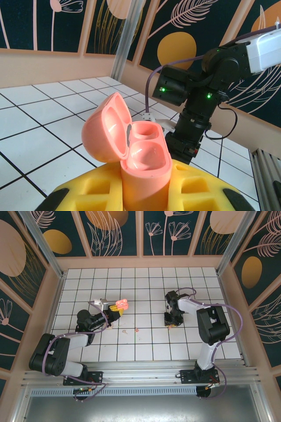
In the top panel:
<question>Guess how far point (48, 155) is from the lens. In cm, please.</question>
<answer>Somewhere near 33.0 centimeters.</answer>
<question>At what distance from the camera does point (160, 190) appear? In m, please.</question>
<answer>Maybe 0.066 meters.</answer>
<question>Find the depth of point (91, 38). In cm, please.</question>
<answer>It's roughly 67.8 centimeters from the lens.</answer>
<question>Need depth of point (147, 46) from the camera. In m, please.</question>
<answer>That's 0.826 meters.</answer>
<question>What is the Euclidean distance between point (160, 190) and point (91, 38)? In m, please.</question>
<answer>0.708 meters or so.</answer>
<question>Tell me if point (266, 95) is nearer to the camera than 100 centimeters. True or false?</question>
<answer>true</answer>
